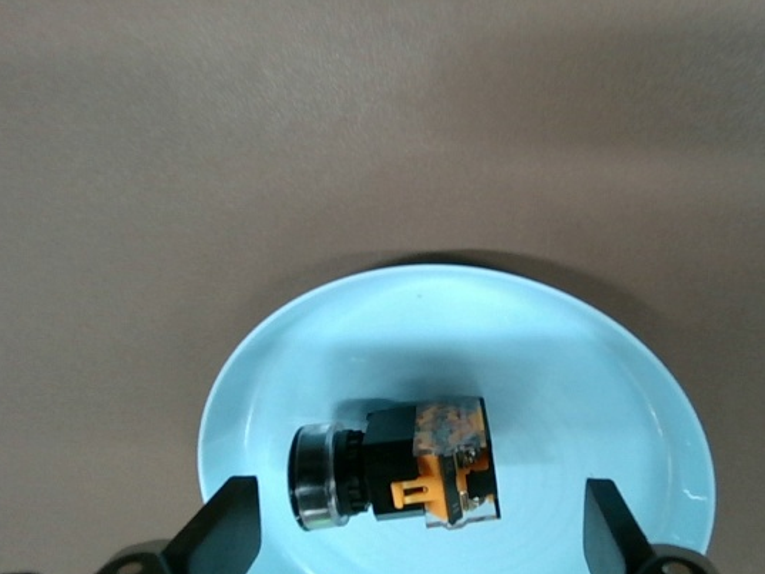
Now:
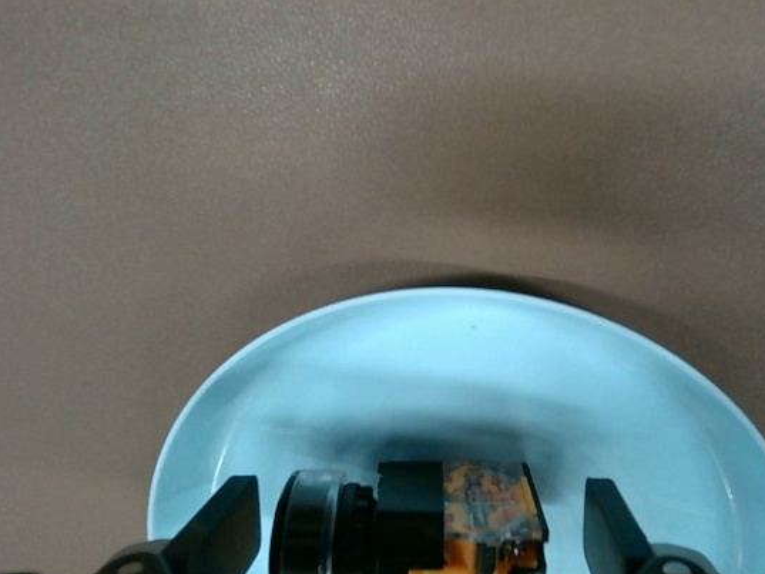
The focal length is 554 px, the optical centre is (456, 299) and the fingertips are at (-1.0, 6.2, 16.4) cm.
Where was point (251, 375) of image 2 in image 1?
[259, 356]
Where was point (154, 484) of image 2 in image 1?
[200, 449]
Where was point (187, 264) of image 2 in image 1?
[196, 281]
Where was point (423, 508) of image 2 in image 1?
[399, 438]
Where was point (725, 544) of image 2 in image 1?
[653, 451]
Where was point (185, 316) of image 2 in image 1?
[203, 320]
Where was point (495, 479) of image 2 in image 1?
[457, 412]
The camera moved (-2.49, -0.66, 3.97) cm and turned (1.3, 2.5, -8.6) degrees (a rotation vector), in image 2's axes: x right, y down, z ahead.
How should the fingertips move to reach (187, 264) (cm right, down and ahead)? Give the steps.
Match in image 1: (196, 281)
Lens distortion: small
Corrected for the turn = (196, 281) rotated by (-1.3, -2.5, 8.6) degrees = (171, 252)
Disparity in x = 171 - 187 = -16 px
Pixels from centre = 171 - 456 = -285 px
Depth = (focal length * move right - pixels from centre * move ahead) / disparity = (554 * (-2.49) - (-285) * 3.97) / (-16) = (-1379.46 - (-1131.45)) / (-16) = -248.01 / (-16) = 15.5 cm
Right of the camera = (x - centre x) * depth / focal length = (187 - 456) * 15.5 / 554 = -7.5 cm
Down from the camera = (y - centre y) * depth / focal length = (264 - 299) * 15.5 / 554 = -1.0 cm
Offset = (right, down, depth) - fingertips = (-7.5, -1.0, 15.5) - (-1.0, 6.2, 16.4) = (-6.5, -7.2, -0.9) cm
If I closed now, would that point be between the fingertips? no
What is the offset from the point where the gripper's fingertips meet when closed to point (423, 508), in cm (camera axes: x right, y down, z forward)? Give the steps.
Match in image 1: (399, 438)
Lens distortion: small
Corrected for the turn = (399, 438) rotated by (-1.3, -2.5, 8.6) degrees = (353, 440)
Disparity in x = 353 - 423 = -70 px
Pixels from centre = 353 - 456 = -103 px
Depth = (focal length * move right - pixels from centre * move ahead) / disparity = (554 * (-2.49) - (-103) * 3.97) / (-70) = (-1379.46 - (-408.91)) / (-70) = -970.55 / (-70) = 13.9 cm
Right of the camera = (x - centre x) * depth / focal length = (423 - 456) * 13.9 / 554 = -0.8 cm
Down from the camera = (y - centre y) * depth / focal length = (508 - 299) * 13.9 / 554 = 5.2 cm
Offset = (right, down, depth) - fingertips = (-0.8, 5.2, 13.9) - (-1.0, 6.2, 16.4) = (0.2, -1.0, -2.5) cm
If I closed now, would that point be between the fingertips? maybe
